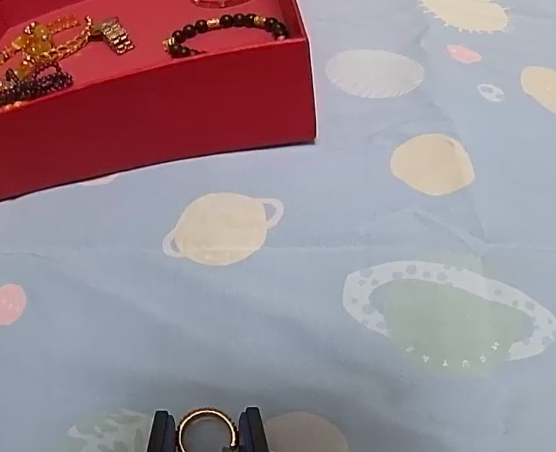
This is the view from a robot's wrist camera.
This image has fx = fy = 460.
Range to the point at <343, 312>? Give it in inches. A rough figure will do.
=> 6
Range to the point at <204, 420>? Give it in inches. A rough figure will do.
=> 5
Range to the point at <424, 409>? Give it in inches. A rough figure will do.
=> 5
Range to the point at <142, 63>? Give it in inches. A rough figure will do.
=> 10
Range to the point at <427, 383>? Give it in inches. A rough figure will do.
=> 5
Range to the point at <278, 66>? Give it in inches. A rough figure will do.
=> 6
